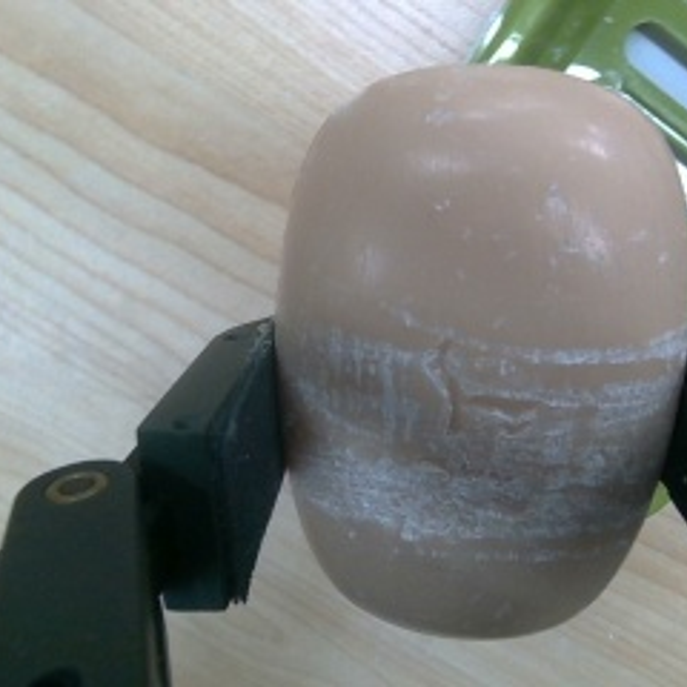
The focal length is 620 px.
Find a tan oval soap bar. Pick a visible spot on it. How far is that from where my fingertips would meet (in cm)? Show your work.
Where the fingertips would meet: pixel (479, 390), depth ≈ 11.2 cm
Tan oval soap bar: pixel (485, 339), depth ≈ 7.7 cm
Ahead = object depth - fingertip depth = 7.7 - 11.2 = -3.5 cm
Right of the fingertips ≈ -0.2 cm
Down from the fingertips ≈ -0.9 cm
Total distance = √(ahead² + right² + down²) = √((-3.5)² + (-0.2)² + (-0.9)²) = 3.6 cm
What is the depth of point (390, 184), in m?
0.076
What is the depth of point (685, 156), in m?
0.149
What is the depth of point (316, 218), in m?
0.081
